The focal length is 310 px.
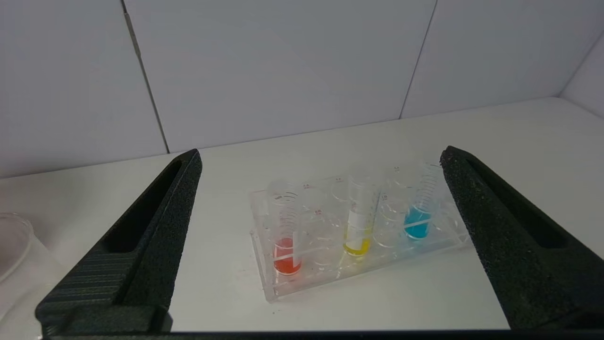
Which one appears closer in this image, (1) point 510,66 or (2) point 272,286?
(2) point 272,286

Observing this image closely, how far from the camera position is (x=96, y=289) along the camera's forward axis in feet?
0.207

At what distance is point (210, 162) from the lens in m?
0.457

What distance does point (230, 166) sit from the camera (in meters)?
0.455

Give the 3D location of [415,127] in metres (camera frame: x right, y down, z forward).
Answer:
(0.210, -0.073, 0.550)

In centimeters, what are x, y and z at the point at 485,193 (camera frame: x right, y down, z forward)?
(5.6, 0.8, 9.1)

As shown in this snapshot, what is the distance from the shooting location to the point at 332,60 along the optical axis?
44.4cm

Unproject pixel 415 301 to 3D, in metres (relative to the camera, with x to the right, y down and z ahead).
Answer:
(0.123, 0.141, 0.319)

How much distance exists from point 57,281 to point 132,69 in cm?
24.6

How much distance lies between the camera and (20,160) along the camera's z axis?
39.7 cm

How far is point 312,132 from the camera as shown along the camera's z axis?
1.711ft

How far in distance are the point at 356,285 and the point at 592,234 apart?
334 mm

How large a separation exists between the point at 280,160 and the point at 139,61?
226 mm

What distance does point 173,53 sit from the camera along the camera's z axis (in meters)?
0.370

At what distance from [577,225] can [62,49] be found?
675 millimetres

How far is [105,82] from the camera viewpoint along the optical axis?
1.206 feet

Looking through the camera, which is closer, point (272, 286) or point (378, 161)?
point (272, 286)

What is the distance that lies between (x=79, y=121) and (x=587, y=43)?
88.7 cm

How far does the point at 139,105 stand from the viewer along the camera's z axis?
0.399 metres

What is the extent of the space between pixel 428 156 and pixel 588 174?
0.852 ft

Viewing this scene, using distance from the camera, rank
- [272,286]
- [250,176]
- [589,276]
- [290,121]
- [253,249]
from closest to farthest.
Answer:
[589,276] < [272,286] < [253,249] < [250,176] < [290,121]

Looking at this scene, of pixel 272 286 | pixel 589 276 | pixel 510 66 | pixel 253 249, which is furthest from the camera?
pixel 510 66

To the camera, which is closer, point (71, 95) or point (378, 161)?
point (71, 95)
